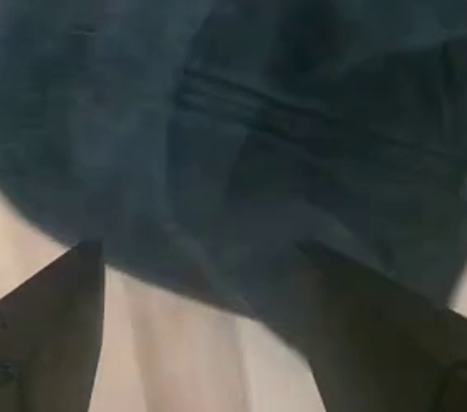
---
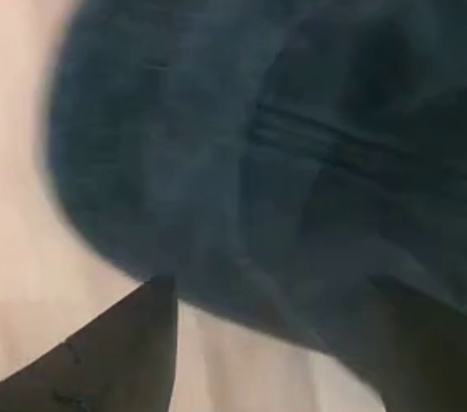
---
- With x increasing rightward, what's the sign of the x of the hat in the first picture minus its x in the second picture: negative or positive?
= negative
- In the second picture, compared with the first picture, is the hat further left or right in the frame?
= right
